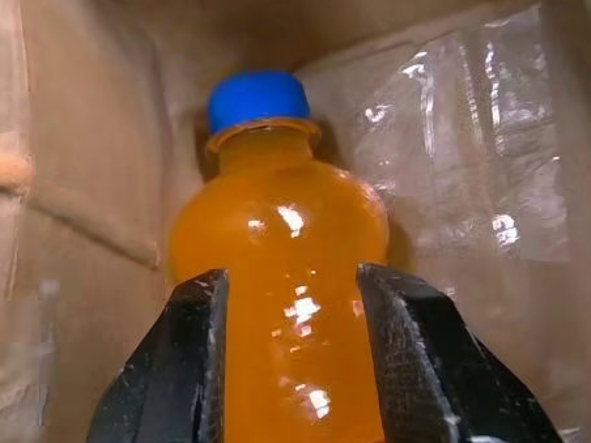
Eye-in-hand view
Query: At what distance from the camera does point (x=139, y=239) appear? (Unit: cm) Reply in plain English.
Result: Approximately 13.3 cm.
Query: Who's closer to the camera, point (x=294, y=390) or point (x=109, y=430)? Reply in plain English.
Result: Should be point (x=109, y=430).
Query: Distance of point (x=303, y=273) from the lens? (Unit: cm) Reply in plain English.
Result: I'd estimate 11.8 cm.
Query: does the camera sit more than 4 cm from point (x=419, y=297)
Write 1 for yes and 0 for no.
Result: 1
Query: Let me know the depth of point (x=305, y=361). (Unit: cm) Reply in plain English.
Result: About 11.2 cm.
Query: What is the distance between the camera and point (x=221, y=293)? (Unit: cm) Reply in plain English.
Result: It's roughly 8.4 cm from the lens.
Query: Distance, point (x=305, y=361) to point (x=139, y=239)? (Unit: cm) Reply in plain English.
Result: ~5.5 cm
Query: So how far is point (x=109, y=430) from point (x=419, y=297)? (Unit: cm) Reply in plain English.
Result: Roughly 4.8 cm in a straight line.
